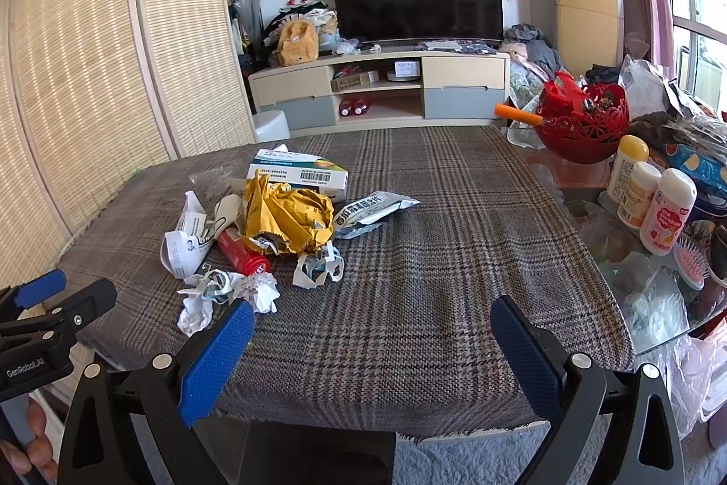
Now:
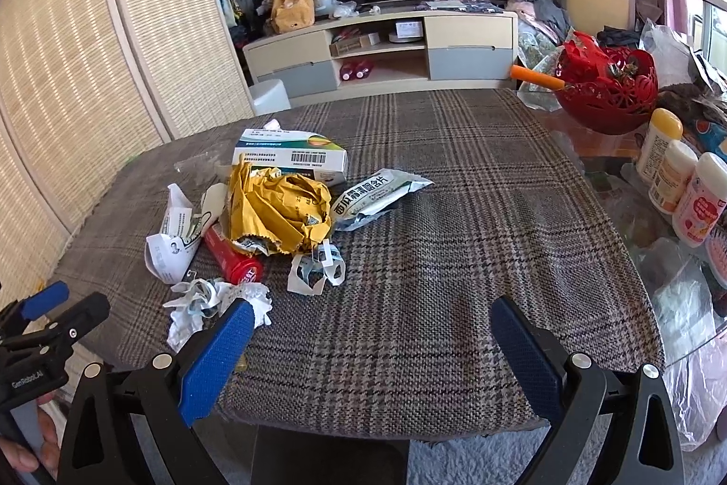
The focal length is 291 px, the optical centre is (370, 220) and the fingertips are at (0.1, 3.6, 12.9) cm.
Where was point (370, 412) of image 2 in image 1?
[362, 383]
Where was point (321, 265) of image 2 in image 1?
[324, 261]
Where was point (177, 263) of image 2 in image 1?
[191, 259]
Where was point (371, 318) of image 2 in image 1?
[365, 307]
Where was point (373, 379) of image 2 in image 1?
[365, 356]
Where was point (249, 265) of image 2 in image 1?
[260, 261]
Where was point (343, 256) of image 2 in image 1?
[342, 257]
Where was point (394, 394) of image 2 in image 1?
[383, 368]
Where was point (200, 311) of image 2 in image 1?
[213, 297]
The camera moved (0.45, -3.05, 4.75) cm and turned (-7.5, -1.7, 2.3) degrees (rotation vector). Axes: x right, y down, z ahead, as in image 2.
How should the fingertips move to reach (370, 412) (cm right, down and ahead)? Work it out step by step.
Same point in image 1: (362, 383)
Lens distortion: too large to triangulate
Depth ~ 16.4 cm
Right of the camera ~ 0.0 cm
Down from the camera ~ 12.9 cm
Offset = (right, down, depth) - fingertips = (0.0, 12.9, 16.4) - (0.1, 3.6, 12.9) = (-0.1, 9.3, 3.5) cm
Is that point where the fingertips would close? no
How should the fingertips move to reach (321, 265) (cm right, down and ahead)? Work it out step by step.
Same point in image 1: (324, 261)
Lens distortion: small
Without the rotation = (324, 261) rotated by (7.5, 1.7, -2.3) degrees = (334, 224)
Parallax in y = 224 - 265 = -41 px
Pixels from centre = 224 - 220 = 4 px
Depth = (focal length * move down - pixels from centre * move ahead) / parallax = (291 * (-3.05) - 4 * 4.75) / (-41) = (-887.55 - 19) / (-41) = -906.55 / (-41) = 22.1 cm
Right of the camera = (x - centre x) * depth / focal length = (321 - 370) * 22.1 / 291 = -3.7 cm
Down from the camera = (y - centre y) * depth / focal length = (265 - 220) * 22.1 / 291 = 3.4 cm
Offset = (right, down, depth) - fingertips = (-3.7, 3.4, 22.1) - (0.1, 3.6, 12.9) = (-3.8, -0.2, 9.2) cm
Is that point where the fingertips would close? no
